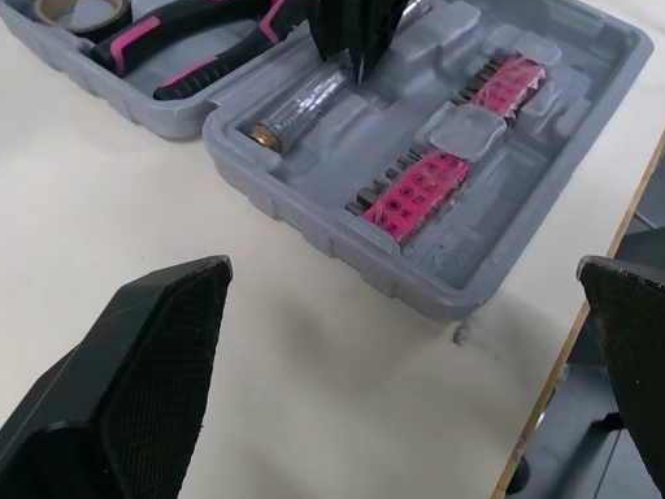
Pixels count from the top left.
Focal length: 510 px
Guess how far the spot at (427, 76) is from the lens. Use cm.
That's 22.5 centimeters.
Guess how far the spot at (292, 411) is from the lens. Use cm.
That's 15.0 centimeters.
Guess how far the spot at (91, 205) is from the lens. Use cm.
That's 18.5 centimeters.
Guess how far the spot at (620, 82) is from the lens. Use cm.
That's 22.0 centimeters.
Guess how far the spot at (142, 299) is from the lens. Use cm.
That's 7.6 centimeters.
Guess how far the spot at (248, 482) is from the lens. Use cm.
That's 13.9 centimeters.
